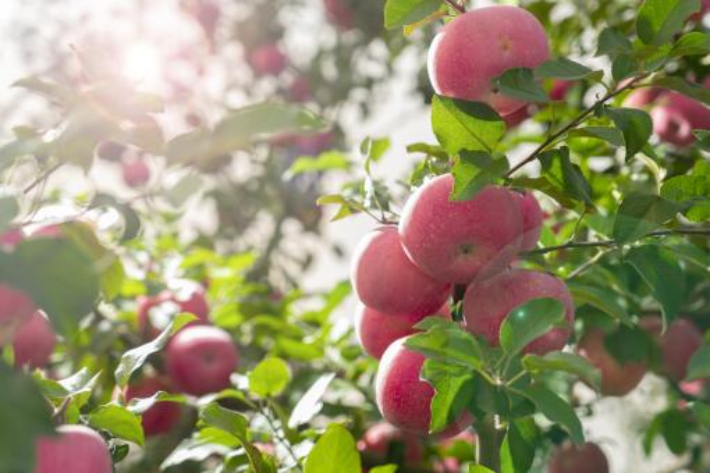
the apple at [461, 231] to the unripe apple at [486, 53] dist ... 124 mm
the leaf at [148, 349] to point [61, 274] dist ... 344 mm
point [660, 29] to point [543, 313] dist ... 207 mm
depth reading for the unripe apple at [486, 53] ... 969 mm
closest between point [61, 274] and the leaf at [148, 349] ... Point [61, 274]
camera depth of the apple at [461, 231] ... 959 mm
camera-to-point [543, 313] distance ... 918 mm
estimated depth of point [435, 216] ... 962 mm
